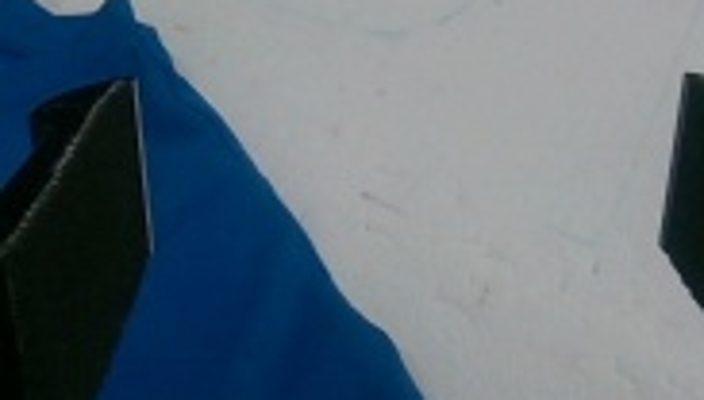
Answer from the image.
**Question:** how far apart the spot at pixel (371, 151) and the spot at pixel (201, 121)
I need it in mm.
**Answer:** roughly 52 mm

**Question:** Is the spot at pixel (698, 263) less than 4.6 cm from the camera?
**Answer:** no

